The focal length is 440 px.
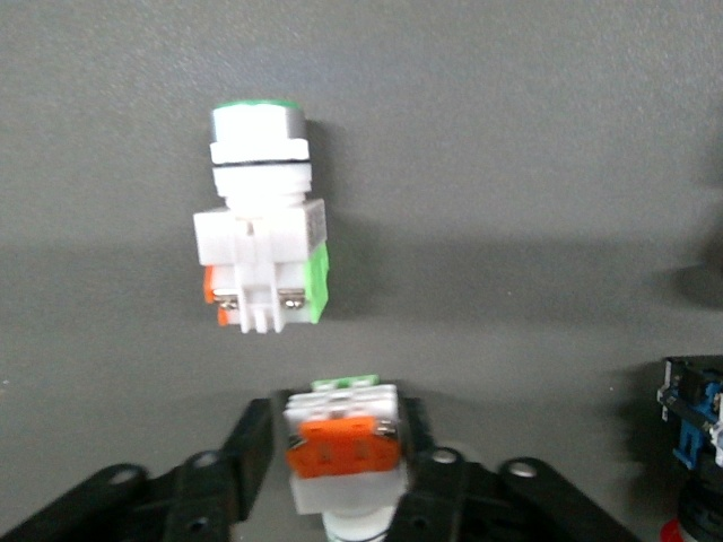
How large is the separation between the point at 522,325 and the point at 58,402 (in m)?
0.18

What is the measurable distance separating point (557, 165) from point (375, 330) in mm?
82

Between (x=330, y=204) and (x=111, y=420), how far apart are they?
0.12 metres

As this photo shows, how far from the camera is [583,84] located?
5.30 inches

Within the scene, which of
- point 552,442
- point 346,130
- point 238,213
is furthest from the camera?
point 552,442

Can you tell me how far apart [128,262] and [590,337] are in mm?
167

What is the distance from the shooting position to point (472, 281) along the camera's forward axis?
0.15 meters

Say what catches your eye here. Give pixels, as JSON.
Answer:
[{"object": "green cap", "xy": [259, 102]}]

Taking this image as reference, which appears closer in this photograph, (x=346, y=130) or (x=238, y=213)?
(x=238, y=213)

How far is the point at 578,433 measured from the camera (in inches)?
6.47

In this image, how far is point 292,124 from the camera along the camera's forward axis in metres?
0.12

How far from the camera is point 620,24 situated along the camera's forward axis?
0.13 meters

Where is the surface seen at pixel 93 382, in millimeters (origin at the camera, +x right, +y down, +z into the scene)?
(-106, 42, 169)

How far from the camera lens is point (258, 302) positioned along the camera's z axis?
0.12 meters

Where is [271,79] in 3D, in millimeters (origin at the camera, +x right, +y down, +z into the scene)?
(-30, -63, 139)

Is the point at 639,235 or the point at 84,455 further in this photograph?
the point at 84,455

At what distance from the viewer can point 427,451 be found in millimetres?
122

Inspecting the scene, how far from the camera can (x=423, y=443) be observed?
0.417 feet
